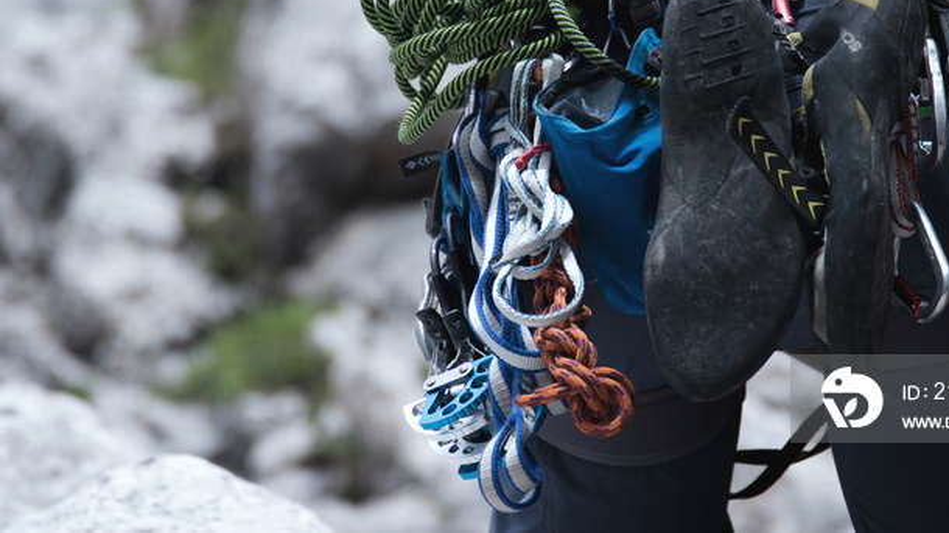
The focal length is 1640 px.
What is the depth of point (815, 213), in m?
1.001
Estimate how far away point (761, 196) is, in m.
1.011
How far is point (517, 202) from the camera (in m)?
1.150
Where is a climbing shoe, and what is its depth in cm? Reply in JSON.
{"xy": [719, 198], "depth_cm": 101.8}
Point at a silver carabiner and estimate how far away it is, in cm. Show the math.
Location: (935, 106)
Edge pixels: (929, 34), (937, 167)
Size in the image = √((937 - 929)² + (167 - 34)²) = 133 px
Real size ≈ 8.8 cm
Distance = focal length · real size / size in the image = 1640 · 8.8 / 133 = 108.5 cm
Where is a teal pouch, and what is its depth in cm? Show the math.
Location: (609, 170)
Edge pixels: (599, 76), (621, 310)
Size in the image = √((621 - 599)² + (310 - 76)²) = 235 px
Real size ≈ 15.8 cm
Distance = focal length · real size / size in the image = 1640 · 15.8 / 235 = 110.3 cm
